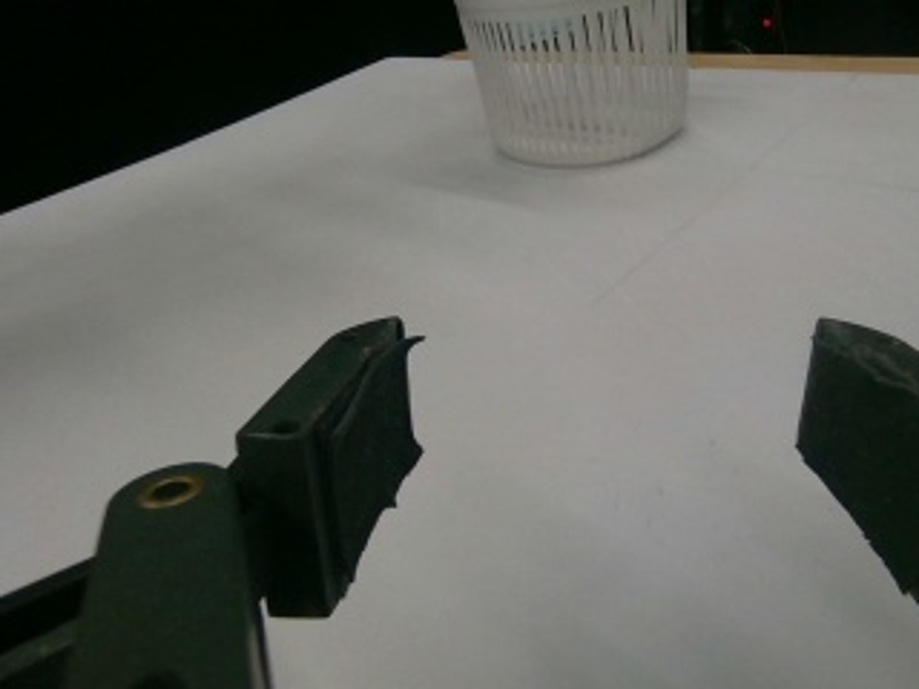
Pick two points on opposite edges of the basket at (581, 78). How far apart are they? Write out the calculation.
True size ≈ 12.0 cm
Opposite edges: (478, 83), (687, 83)
Size in pixels = 687 − 478 = 209 px
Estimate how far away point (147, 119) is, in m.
0.630
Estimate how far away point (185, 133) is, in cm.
65.8
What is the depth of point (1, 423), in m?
0.257
